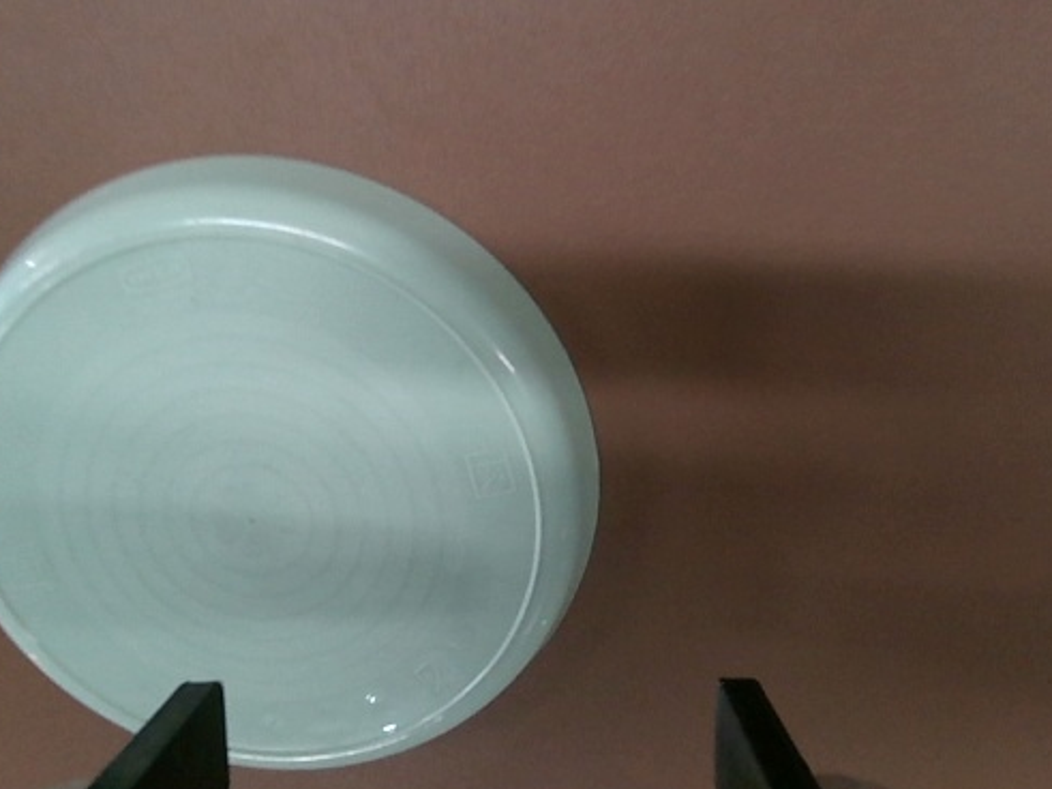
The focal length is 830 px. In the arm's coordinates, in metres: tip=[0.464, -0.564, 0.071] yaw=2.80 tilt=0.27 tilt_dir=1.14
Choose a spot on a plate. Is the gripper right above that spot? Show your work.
Plate: pixel (266, 444)
Spot straight below the gripper: (486, 563)
Error right in the image ≈ -0.053 m
Error up in the image ≈ 0.032 m
Image right, in the arm's axes = (cos(yaw), sin(yaw)) = (cos(2.80), sin(2.80)) = (-0.942, 0.335)
Image up, in the arm's axes = (-sin(yaw), cos(yaw)) = (-0.335, -0.942)
Move = error right × image right + error up × image up = -0.053 × (-0.942, 0.335) + 0.032 × (-0.335, -0.942) = (0.039, -0.048) m
New position = tip + move = (0.464, -0.564) + (0.039, -0.048) = (0.503, -0.612) m
Distance to move = √(0.039² + (-0.048)²) = 0.062 m
Lined up (within 0.02 m)? 0.062 ≥ 0.02, so no
